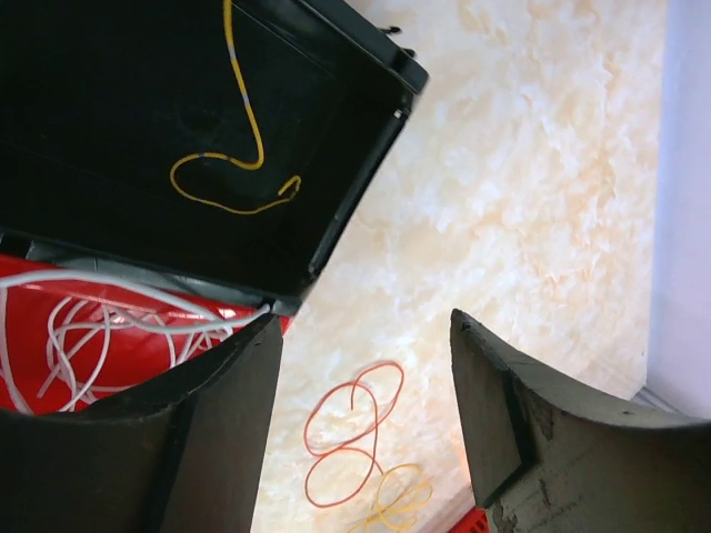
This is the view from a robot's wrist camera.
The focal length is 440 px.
The depth of point 408,207 exceeds that of point 473,354 by 19.8 cm.
The depth of point 576,127 exceeds that of point 86,272 by 23.1 cm.
The depth of point 659,398 exceeds that of point 549,197 by 51.8 cm.
The segment joining point 549,197 and point 418,289 has a length of 15.2 cm.
From the lens, point 418,289 is about 36.1 cm away.
The distance of point 86,272 from point 408,207 is about 21.8 cm.
